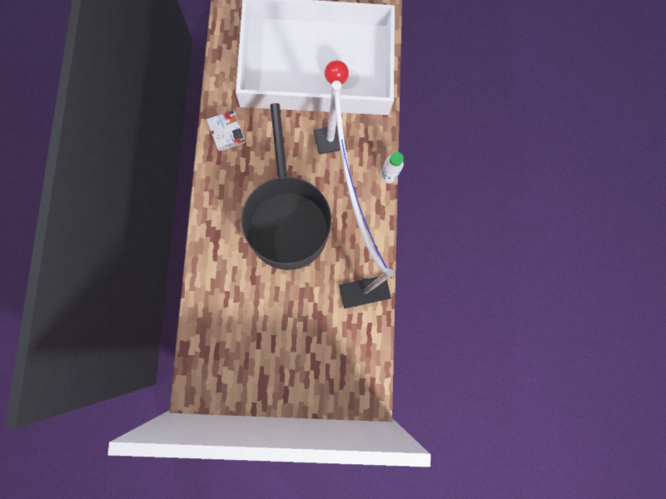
farthest of the pot at (285, 214) and point (381, 278): The pot at (285, 214)
farthest of point (111, 380) and the bottle at (392, 167): Point (111, 380)
3D distance between the pot at (285, 214) and the bottle at (392, 167): 1 ft
the box at (226, 130) camera depth: 4 ft
viewer distance to point (386, 384): 4 ft
